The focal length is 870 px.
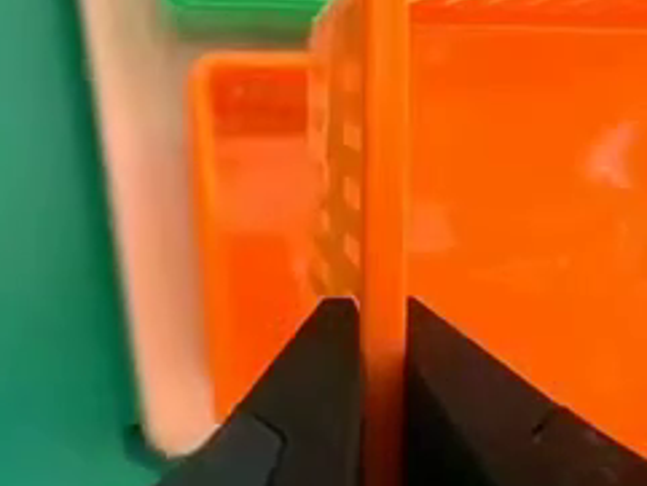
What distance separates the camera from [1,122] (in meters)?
0.335

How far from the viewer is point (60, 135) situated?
344 mm

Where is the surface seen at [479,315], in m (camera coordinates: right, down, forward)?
(0.030, 0.014, 0.175)

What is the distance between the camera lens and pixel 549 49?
0.563ft

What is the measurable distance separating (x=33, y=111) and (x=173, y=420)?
13.5 cm

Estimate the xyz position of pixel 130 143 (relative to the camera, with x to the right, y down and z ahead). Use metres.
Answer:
(-0.069, -0.036, 0.309)

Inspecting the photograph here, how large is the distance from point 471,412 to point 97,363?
28.7 centimetres

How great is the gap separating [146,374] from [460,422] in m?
0.244

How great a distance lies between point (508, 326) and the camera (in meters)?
0.177

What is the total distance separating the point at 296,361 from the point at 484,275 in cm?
9.4

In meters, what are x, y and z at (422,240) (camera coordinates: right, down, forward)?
(0.019, -0.001, 0.169)

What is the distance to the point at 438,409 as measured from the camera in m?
0.077

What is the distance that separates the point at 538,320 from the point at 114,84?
190 millimetres

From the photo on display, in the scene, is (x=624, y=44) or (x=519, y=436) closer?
(x=519, y=436)

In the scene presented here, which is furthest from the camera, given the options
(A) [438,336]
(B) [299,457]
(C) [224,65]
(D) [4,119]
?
(D) [4,119]

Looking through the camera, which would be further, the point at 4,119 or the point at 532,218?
the point at 4,119

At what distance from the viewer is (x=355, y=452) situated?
0.069 metres

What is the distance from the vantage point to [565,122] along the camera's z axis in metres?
0.175

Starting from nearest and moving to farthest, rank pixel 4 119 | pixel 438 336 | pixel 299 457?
pixel 299 457
pixel 438 336
pixel 4 119

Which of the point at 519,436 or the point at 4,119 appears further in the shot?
the point at 4,119

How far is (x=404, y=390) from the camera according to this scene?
8.8cm

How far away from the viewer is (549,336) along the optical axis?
0.179m

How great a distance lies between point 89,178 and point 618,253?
228 millimetres
